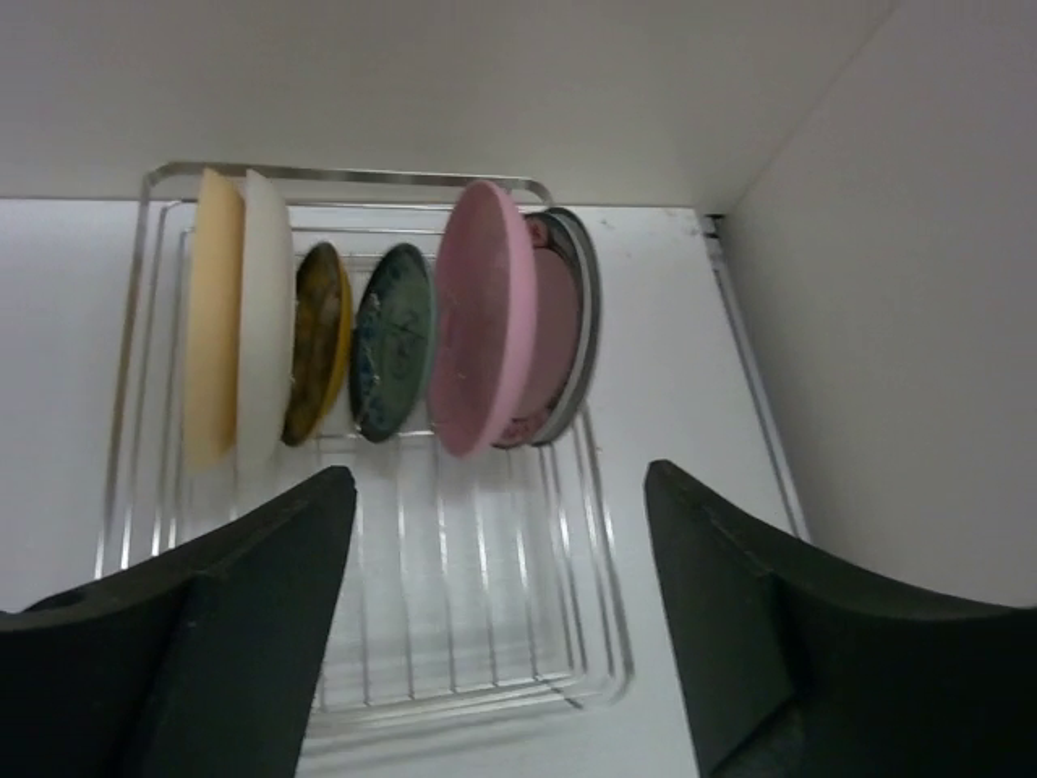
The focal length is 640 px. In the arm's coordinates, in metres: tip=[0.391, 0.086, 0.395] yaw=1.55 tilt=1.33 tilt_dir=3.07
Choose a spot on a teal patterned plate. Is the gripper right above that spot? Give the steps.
Teal patterned plate: at (392, 341)
Spot straight below the gripper: (413, 632)
Error right in the picture ≈ -0.033 m
Error up in the picture ≈ 0.186 m
Picture right, in the arm's axes = (cos(yaw), sin(yaw)) = (cos(1.55), sin(1.55)) = (0.021, 1.000)
Picture up, in the arm's axes = (-sin(yaw), cos(yaw)) = (-1.000, 0.021)
Move = error right * picture right + error up * picture up = -0.033 * (0.021, 1.000) + 0.186 * (-1.000, 0.021) = (-0.187, -0.029) m
Target = tip + move = (0.391, 0.086) + (-0.187, -0.029) = (0.204, 0.057) m
Distance to move = sqrt((-0.187)^2 + (-0.029)^2) = 0.189 m
Lined up (within 0.02 m)? 0.189 >= 0.02, so no
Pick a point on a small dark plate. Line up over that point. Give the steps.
Small dark plate: at (320, 344)
Spot straight below the gripper: (413, 632)
Error right in the picture ≈ -0.077 m
Error up in the picture ≈ 0.161 m
Picture right, in the arm's axes = (cos(yaw), sin(yaw)) = (cos(1.55), sin(1.55)) = (0.021, 1.000)
Picture up, in the arm's axes = (-sin(yaw), cos(yaw)) = (-1.000, 0.021)
Move = error right * picture right + error up * picture up = -0.077 * (0.021, 1.000) + 0.161 * (-1.000, 0.021) = (-0.163, -0.074) m
Target = tip + move = (0.391, 0.086) + (-0.163, -0.074) = (0.228, 0.012) m
Distance to move = sqrt((-0.163)^2 + (-0.074)^2) = 0.179 m
Lined up before the move (within 0.02 m)? 0.179 >= 0.02, so no
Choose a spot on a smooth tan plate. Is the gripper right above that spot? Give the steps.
Smooth tan plate: at (213, 341)
Spot straight below the gripper: (413, 632)
Error right in the picture ≈ -0.124 m
Error up in the picture ≈ 0.125 m
Picture right, in the arm's axes = (cos(yaw), sin(yaw)) = (cos(1.55), sin(1.55)) = (0.021, 1.000)
Picture up, in the arm's axes = (-sin(yaw), cos(yaw)) = (-1.000, 0.021)
Move = error right * picture right + error up * picture up = -0.124 * (0.021, 1.000) + 0.125 * (-1.000, 0.021) = (-0.128, -0.121) m
Target = tip + move = (0.391, 0.086) + (-0.128, -0.121) = (0.263, -0.035) m
Distance to move = sqrt((-0.128)^2 + (-0.121)^2) = 0.176 m
Lined up (within 0.02 m)? 0.176 >= 0.02, so no
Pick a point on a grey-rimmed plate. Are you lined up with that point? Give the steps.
Grey-rimmed plate: at (571, 310)
Spot straight below the gripper: (413, 632)
Error right in the picture ≈ 0.083 m
Error up in the picture ≈ 0.191 m
Picture right, in the arm's axes = (cos(yaw), sin(yaw)) = (cos(1.55), sin(1.55)) = (0.021, 1.000)
Picture up, in the arm's axes = (-sin(yaw), cos(yaw)) = (-1.000, 0.021)
Move = error right * picture right + error up * picture up = 0.083 * (0.021, 1.000) + 0.191 * (-1.000, 0.021) = (-0.189, 0.087) m
Target = tip + move = (0.391, 0.086) + (-0.189, 0.087) = (0.202, 0.173) m
Distance to move = sqrt((-0.189)^2 + 0.087^2) = 0.208 m
Lined up (within 0.02 m)? 0.208 >= 0.02, so no
